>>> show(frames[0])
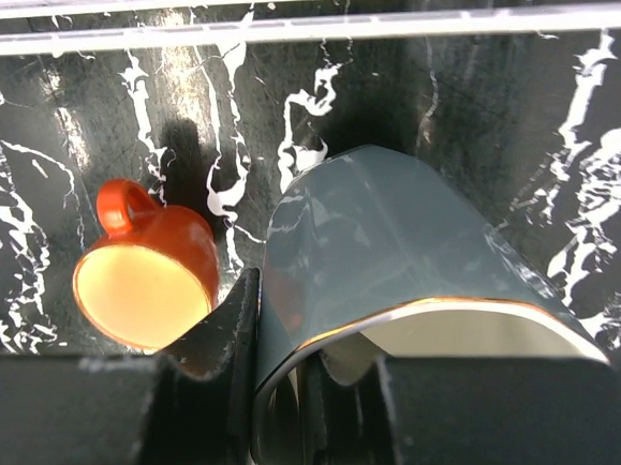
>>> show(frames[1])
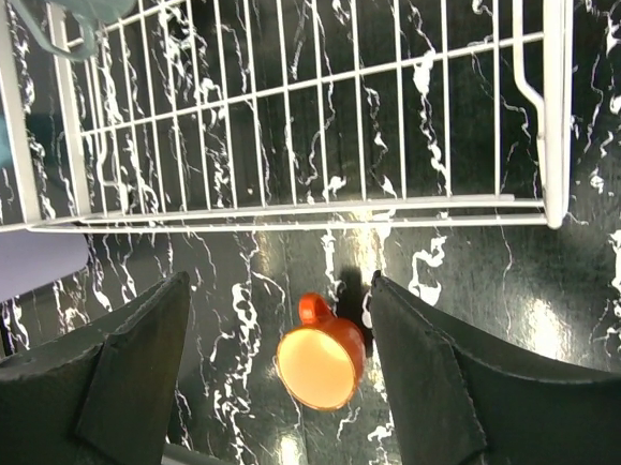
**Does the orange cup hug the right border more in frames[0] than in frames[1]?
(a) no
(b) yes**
a

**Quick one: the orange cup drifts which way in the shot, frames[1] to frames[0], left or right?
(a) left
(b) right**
a

